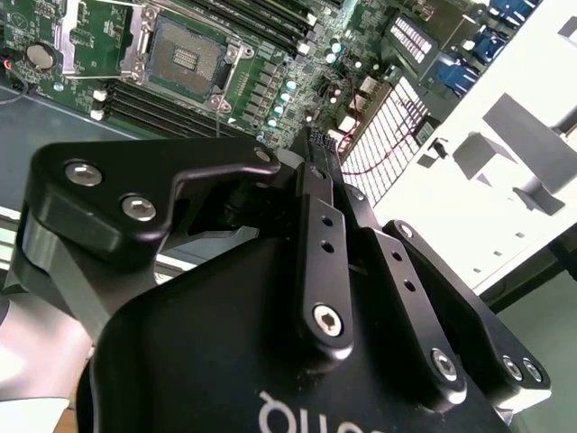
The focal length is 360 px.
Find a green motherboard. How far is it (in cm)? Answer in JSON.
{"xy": [155, 68], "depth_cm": 31.2}
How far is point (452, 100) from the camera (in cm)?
20.8
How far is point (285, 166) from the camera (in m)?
0.132
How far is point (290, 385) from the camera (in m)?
0.064
